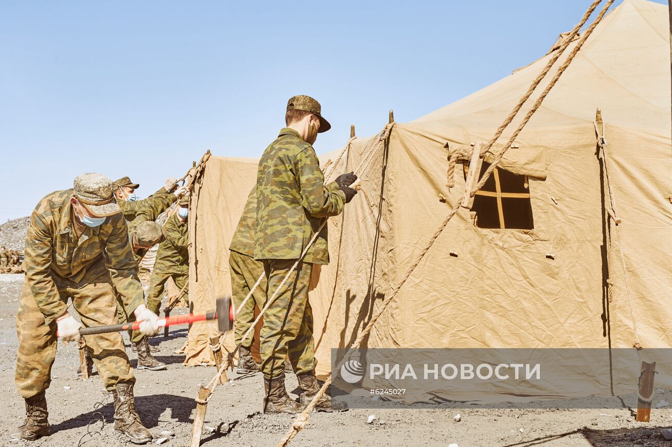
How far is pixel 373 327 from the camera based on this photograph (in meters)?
4.58

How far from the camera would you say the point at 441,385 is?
13.9 ft

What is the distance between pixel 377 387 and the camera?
441cm

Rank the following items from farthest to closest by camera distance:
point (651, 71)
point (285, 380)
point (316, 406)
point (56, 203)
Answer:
point (651, 71), point (285, 380), point (316, 406), point (56, 203)

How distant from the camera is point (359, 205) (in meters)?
4.95

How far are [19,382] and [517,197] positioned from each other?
3611 mm

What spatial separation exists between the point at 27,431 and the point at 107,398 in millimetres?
981

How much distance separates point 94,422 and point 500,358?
2.89 metres

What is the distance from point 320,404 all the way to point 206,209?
3.03 m

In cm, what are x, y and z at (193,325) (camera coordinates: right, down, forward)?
(-150, 107, 610)

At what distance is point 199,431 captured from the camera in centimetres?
332

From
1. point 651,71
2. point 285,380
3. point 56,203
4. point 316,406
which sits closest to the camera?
point 56,203

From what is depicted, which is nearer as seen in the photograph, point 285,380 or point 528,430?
point 528,430

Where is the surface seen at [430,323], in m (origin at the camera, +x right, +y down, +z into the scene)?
(0.70, 0.74, 4.30)

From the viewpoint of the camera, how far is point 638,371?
4460 mm

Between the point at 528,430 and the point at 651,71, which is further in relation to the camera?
the point at 651,71

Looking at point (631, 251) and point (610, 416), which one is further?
point (631, 251)

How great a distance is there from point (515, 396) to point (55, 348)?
3196 millimetres

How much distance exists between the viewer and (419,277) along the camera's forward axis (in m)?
4.33

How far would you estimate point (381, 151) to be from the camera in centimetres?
460

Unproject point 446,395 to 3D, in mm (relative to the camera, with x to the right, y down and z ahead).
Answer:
(804, 1252, 4244)

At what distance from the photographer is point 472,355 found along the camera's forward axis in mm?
4308

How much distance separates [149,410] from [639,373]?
3.67 meters
